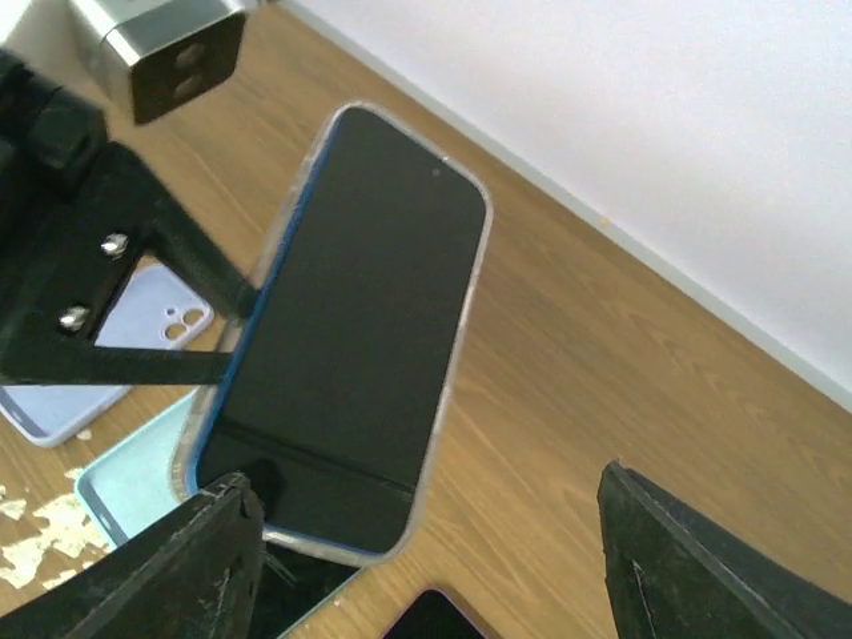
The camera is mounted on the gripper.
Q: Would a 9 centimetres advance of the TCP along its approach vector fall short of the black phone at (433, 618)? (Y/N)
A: Y
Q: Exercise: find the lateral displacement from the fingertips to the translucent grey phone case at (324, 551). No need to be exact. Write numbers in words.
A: Three centimetres left
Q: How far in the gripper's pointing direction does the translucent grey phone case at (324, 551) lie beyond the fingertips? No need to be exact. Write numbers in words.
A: Three centimetres
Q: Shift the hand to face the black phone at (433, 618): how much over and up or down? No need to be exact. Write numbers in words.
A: Zero centimetres right, twenty-three centimetres down
